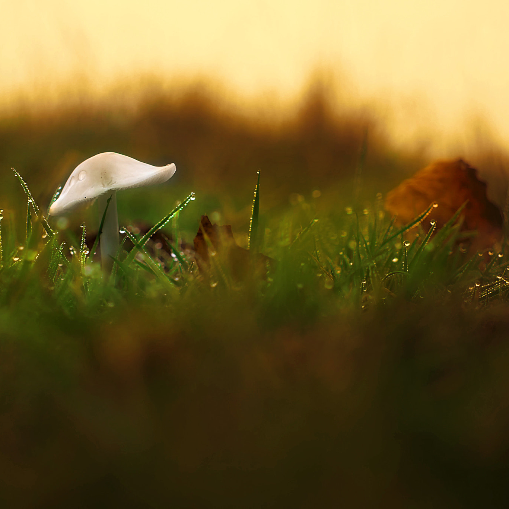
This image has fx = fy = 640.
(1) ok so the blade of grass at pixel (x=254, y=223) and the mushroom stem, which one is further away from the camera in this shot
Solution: mushroom stem
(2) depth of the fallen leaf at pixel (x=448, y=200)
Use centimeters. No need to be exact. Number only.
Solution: 21
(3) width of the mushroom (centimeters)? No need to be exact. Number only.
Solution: 3
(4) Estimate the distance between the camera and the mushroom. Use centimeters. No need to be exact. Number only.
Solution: 19
